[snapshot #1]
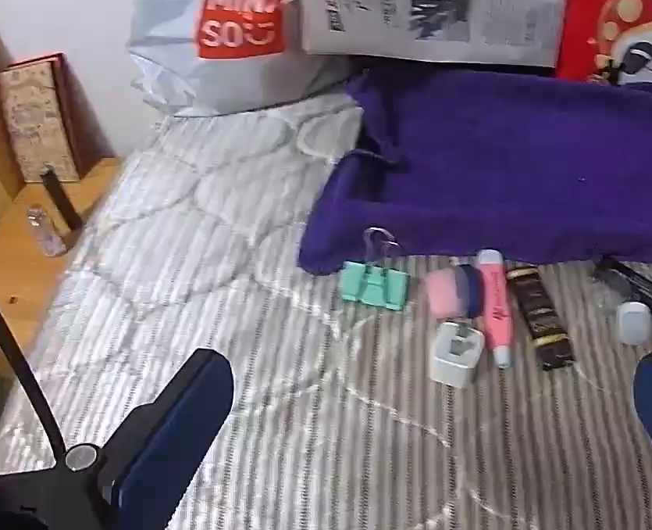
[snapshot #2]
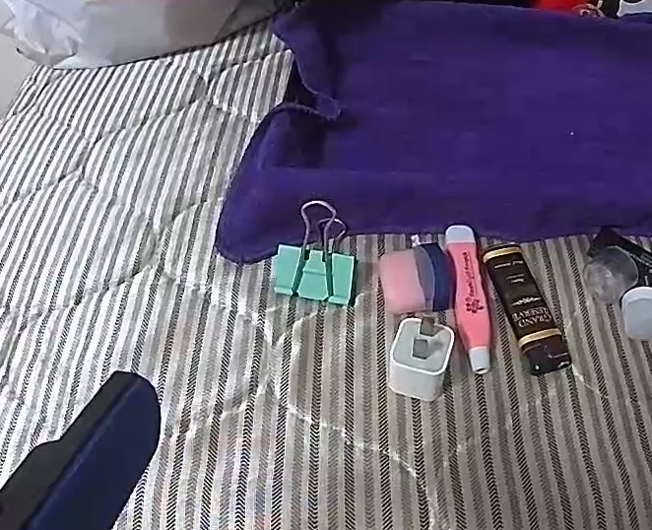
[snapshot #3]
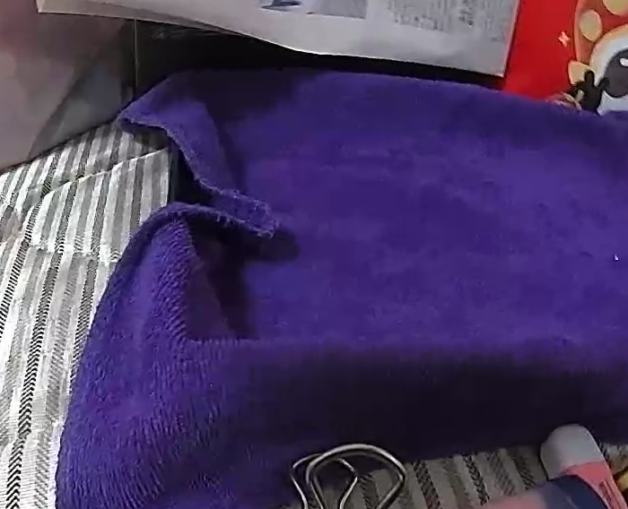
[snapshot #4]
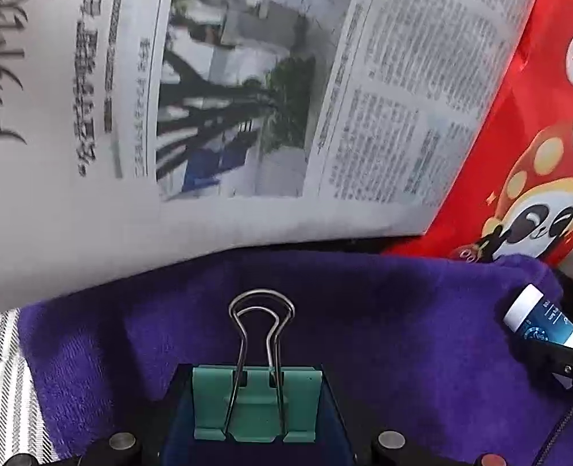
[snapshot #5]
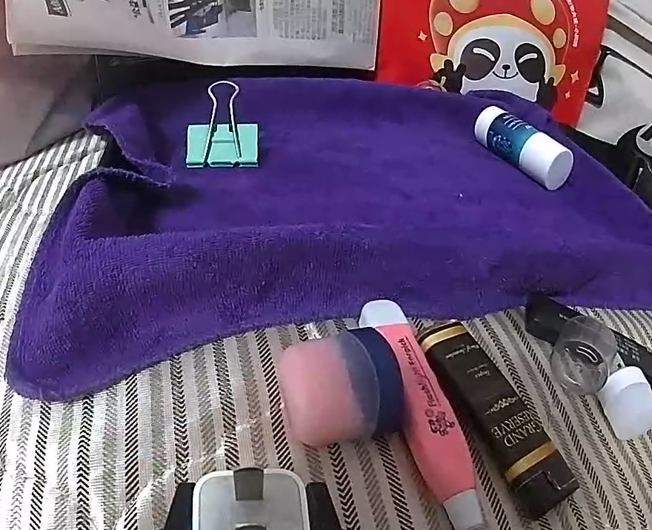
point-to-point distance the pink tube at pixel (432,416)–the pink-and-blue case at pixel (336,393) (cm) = 3.1
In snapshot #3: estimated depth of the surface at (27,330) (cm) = 16.9
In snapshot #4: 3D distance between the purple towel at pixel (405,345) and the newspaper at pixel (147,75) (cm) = 18.1
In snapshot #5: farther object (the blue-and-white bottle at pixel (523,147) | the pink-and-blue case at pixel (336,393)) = blue-and-white bottle
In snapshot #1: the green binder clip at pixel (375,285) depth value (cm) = 31.7
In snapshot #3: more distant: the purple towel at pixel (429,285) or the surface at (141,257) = purple towel at pixel (429,285)
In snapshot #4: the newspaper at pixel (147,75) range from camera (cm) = 9.5
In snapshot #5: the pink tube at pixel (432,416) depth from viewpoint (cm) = 13.2
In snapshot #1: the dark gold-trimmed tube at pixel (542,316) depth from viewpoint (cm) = 28.5
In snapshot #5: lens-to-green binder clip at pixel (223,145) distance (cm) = 25.5
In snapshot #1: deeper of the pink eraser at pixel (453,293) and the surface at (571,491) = pink eraser at pixel (453,293)
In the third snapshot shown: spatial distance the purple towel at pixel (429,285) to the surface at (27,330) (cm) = 14.2
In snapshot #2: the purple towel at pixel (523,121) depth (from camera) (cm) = 39.6
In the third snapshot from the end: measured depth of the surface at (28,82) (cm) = 23.4
